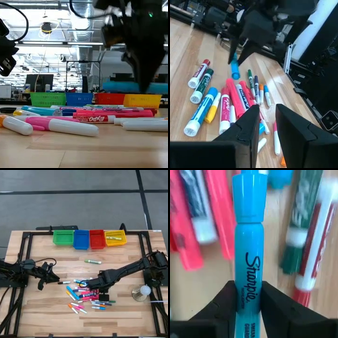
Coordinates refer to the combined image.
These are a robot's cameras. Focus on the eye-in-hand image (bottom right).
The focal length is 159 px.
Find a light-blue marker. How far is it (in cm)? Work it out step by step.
Pixel: (249, 233)
Edges: (234, 258), (263, 258)
Size in pixels = 263 − 234 = 29 px
Real size ≈ 1.6 cm
Distance from the camera = focal length × real size ÷ size in pixels = 159 × 1.6 ÷ 29 = 8.8 cm
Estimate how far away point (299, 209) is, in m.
0.126
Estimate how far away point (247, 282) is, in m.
0.088
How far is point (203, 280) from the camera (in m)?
0.156
